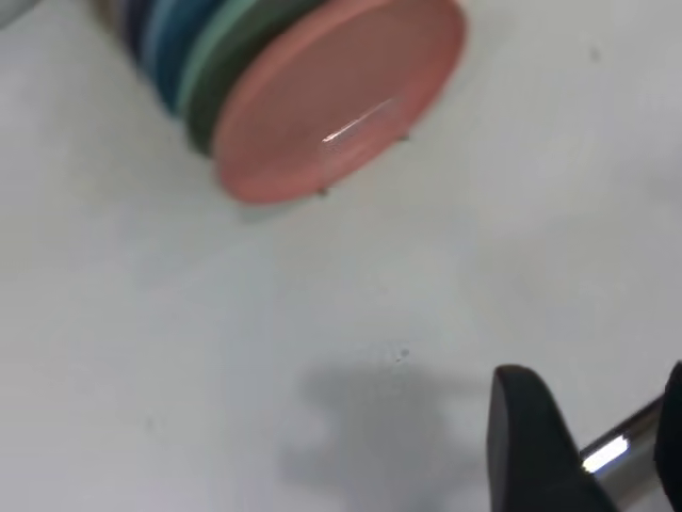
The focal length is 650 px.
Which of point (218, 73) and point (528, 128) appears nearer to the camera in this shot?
point (218, 73)

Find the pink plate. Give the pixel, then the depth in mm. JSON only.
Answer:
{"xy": [341, 101], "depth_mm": 469}

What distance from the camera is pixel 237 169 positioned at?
43.2 centimetres

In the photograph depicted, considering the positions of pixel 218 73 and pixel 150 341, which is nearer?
pixel 218 73

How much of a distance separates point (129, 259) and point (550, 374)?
0.352 meters

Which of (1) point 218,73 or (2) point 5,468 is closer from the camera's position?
(1) point 218,73

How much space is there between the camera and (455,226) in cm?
52.9

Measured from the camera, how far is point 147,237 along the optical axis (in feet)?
1.787

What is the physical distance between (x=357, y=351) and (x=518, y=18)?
305 mm

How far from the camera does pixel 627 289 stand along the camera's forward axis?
514 millimetres

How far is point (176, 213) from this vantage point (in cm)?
54.5

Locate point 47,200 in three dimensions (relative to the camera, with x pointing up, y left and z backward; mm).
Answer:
(54, 252, -553)

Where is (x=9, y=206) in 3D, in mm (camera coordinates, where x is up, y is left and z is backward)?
(48, 285, -555)

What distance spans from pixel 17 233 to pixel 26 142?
0.078 metres

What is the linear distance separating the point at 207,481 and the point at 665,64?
1.629ft

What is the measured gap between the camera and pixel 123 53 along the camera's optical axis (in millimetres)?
562

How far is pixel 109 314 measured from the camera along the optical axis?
540mm

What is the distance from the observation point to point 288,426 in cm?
52.0
